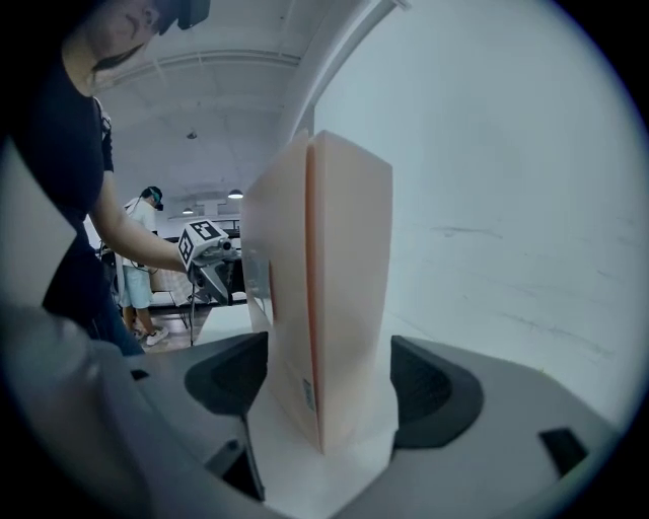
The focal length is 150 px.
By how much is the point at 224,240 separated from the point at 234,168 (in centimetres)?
561.2

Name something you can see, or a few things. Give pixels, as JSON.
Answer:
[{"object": "box", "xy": [334, 295]}]

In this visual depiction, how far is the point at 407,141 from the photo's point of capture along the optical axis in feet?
1.188

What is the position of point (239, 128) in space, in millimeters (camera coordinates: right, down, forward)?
(-2003, -3045, 2584)

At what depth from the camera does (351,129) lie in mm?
591

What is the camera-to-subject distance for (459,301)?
11.13 inches

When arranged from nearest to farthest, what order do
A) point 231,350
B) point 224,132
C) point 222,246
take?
point 231,350, point 222,246, point 224,132

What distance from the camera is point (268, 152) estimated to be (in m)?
3.757

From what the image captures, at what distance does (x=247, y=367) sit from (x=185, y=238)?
0.941 ft

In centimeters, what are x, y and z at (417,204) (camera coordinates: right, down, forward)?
(25.4, -15.5, 37.6)

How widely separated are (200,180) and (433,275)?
266.58 inches

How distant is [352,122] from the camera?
1.886ft

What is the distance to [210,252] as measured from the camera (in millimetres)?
248

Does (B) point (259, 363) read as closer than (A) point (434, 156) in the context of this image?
Yes

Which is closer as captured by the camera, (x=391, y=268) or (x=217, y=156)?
(x=391, y=268)

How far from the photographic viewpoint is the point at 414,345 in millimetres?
61

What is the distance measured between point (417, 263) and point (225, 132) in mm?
4550

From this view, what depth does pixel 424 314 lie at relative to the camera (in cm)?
37.2
